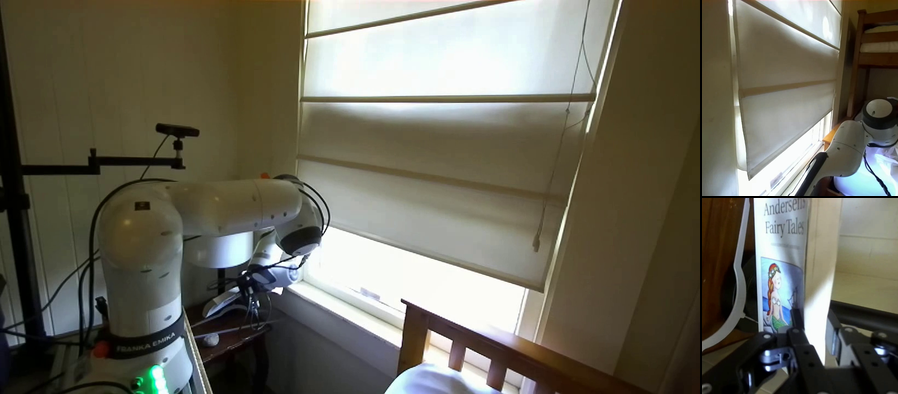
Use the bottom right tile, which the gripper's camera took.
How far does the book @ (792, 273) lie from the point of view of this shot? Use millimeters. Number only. 168
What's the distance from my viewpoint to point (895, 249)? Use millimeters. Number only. 412
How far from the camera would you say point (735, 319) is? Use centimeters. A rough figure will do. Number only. 29
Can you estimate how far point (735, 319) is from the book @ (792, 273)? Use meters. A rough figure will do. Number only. 0.16
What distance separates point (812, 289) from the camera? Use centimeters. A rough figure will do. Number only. 16
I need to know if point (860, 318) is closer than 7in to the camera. no
